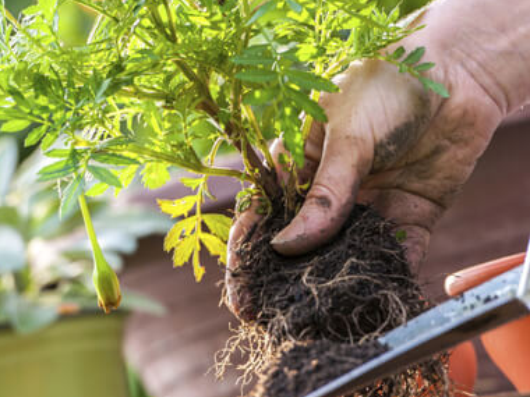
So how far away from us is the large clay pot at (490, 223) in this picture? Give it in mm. 1109
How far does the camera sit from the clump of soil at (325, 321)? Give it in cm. 85.2
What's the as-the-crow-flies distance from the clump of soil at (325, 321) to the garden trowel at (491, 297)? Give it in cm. 10.7
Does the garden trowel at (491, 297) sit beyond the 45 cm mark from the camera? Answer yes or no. yes
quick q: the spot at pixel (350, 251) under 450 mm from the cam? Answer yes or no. no
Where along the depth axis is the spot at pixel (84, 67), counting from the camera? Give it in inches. 32.6
